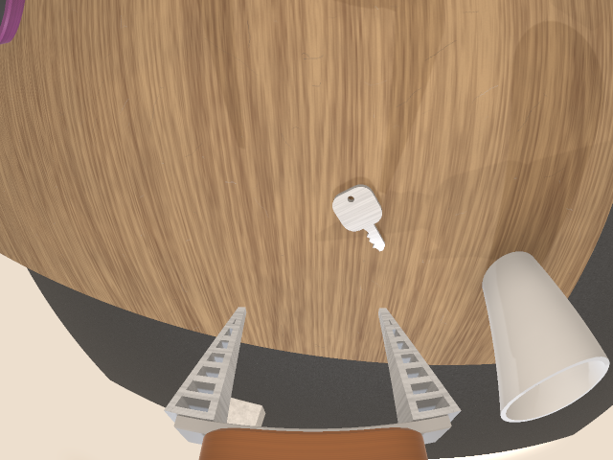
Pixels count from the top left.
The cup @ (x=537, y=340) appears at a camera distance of 3.8 inches.
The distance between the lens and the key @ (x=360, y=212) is 6.4 inches.
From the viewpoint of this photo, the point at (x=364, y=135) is 5.6 inches away.
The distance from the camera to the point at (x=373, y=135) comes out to 5.6 inches.
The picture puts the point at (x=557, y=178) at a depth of 4.8 inches.
